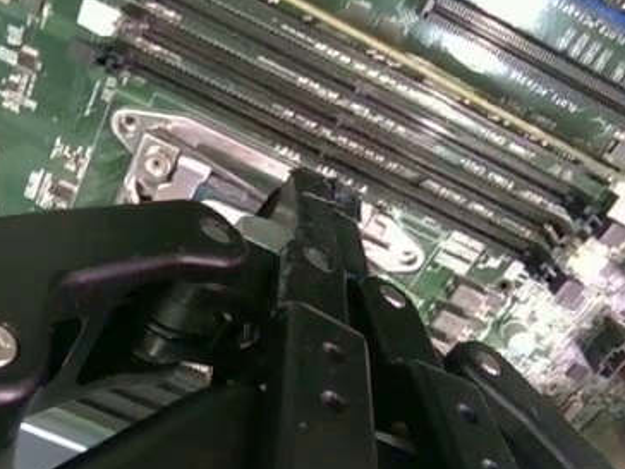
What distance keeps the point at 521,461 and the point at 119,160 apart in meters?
0.142

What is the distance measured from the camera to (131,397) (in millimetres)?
233

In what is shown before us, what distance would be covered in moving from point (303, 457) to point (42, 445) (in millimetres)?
197

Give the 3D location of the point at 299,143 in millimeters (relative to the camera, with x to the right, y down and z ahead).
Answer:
(-4, -26, 196)

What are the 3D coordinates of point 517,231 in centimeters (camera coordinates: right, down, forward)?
(6.1, -0.1, 20.9)

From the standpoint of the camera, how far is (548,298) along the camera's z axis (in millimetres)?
221

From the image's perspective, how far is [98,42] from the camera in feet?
0.567

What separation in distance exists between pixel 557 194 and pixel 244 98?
3.66 inches

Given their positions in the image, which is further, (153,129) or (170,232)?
(153,129)

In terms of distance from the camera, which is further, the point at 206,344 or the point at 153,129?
the point at 153,129

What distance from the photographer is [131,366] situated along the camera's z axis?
0.338 ft

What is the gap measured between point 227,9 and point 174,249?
101mm

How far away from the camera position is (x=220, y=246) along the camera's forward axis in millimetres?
107

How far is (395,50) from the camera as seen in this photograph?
0.182 meters

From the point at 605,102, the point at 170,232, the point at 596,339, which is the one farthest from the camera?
the point at 596,339

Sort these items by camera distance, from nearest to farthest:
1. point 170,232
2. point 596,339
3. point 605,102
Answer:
point 170,232
point 605,102
point 596,339

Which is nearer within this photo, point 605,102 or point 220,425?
point 220,425

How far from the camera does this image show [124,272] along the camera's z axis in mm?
90

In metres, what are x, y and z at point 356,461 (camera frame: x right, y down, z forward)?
(0.005, 0.025, 0.074)

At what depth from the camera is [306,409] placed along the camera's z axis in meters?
0.078

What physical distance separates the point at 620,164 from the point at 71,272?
16.8 cm

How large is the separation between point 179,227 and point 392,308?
1.62 inches

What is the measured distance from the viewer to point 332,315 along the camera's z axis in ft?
0.346
